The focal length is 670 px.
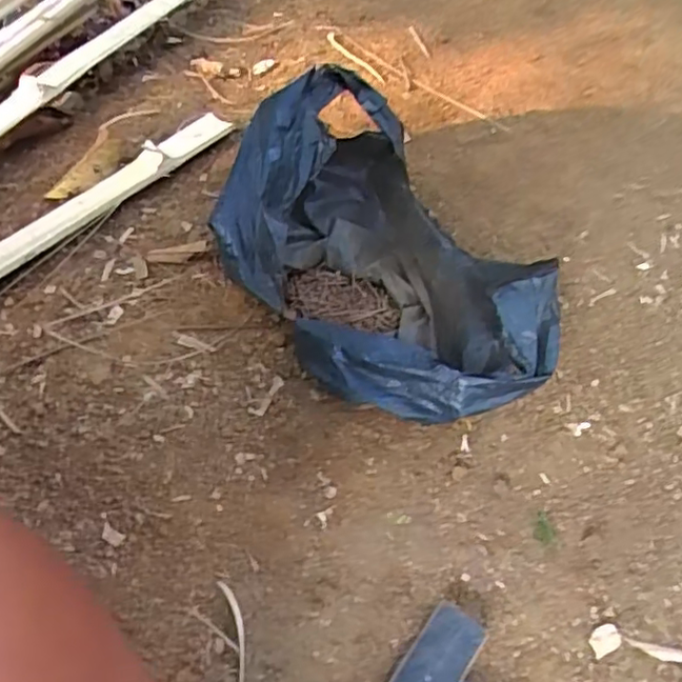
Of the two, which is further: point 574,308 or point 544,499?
point 574,308

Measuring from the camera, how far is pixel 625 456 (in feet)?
1.672

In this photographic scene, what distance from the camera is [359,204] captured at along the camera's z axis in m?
0.609

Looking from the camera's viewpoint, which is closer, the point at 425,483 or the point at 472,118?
the point at 425,483

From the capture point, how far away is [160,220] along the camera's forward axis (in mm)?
634

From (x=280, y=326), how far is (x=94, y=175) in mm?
275

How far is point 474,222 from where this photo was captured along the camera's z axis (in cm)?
65.2

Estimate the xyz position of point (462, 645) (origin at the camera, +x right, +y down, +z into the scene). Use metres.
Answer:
(0.073, 0.183, 0.399)

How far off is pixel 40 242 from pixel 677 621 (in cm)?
57.7

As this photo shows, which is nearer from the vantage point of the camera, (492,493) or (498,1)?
(492,493)

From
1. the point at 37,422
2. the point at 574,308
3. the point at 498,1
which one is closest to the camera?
the point at 37,422

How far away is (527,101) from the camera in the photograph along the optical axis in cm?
77.4

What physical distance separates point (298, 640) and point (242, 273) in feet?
0.894

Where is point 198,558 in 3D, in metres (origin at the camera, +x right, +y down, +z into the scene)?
(-0.095, 0.144, 0.442)

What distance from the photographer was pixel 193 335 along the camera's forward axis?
0.547 metres

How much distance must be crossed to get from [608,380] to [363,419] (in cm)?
21.0

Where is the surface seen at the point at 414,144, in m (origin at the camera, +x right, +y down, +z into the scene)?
(0.079, -0.211, 0.715)

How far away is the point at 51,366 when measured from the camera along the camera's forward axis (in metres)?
0.530

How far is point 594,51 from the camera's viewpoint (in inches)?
33.33

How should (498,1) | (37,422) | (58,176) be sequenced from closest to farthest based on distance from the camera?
(37,422) → (58,176) → (498,1)

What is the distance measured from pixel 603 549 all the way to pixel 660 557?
0.040 meters

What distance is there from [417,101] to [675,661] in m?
0.593

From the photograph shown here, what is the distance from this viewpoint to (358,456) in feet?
1.589
